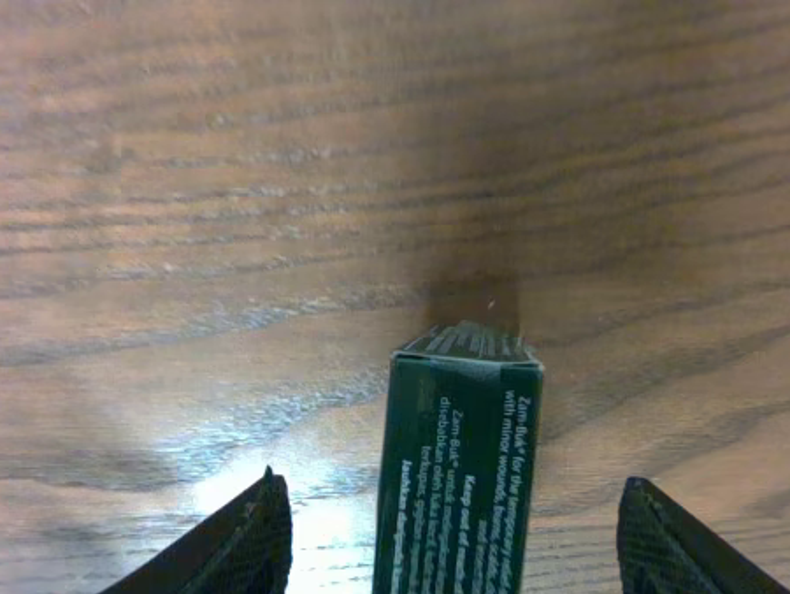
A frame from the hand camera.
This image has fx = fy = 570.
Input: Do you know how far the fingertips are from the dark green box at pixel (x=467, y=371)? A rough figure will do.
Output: 3 centimetres.
